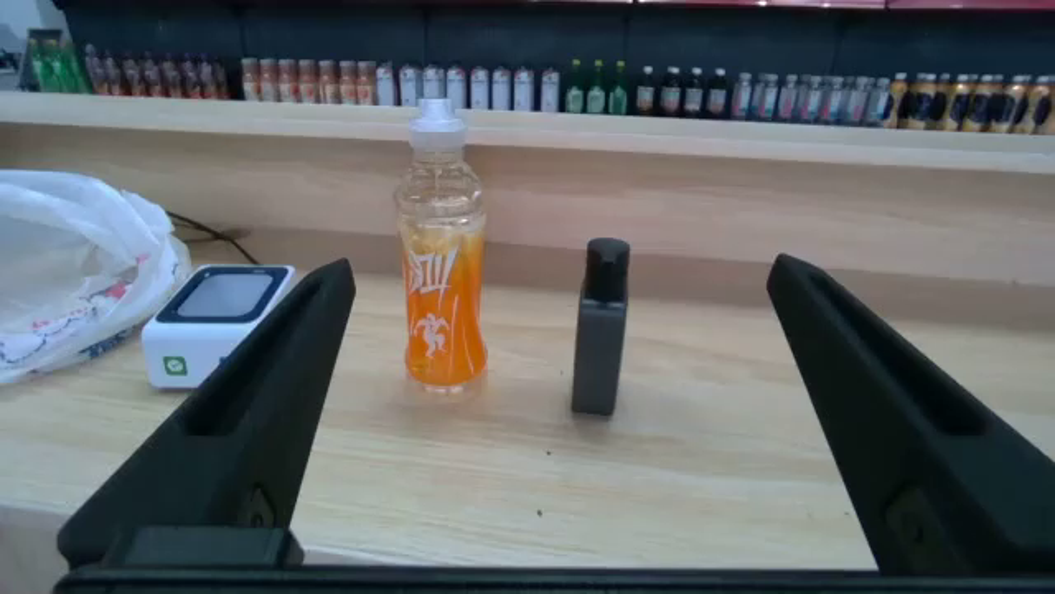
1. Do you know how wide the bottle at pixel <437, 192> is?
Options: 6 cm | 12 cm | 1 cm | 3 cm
6 cm
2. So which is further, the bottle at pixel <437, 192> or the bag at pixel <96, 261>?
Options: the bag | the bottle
the bag
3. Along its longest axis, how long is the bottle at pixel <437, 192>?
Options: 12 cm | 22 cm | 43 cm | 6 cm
22 cm
